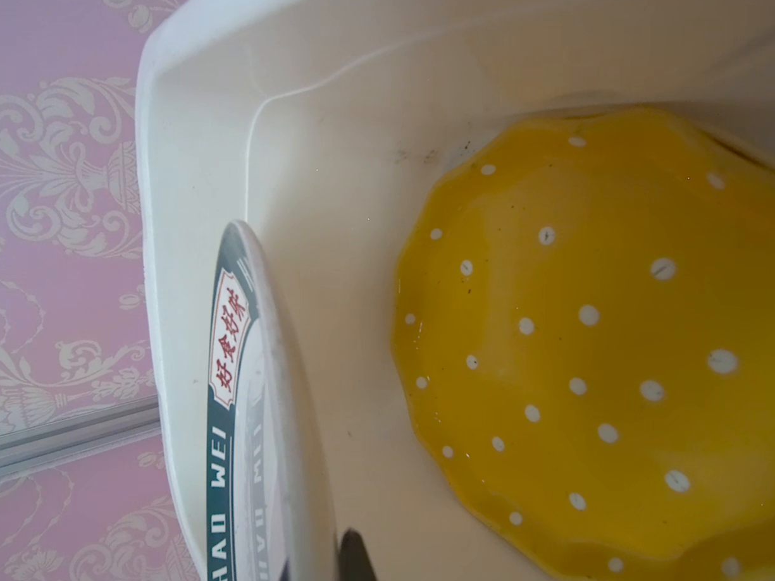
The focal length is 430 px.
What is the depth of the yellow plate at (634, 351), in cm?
17.0
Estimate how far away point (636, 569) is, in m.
0.180
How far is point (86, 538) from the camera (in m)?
0.490
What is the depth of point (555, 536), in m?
0.210
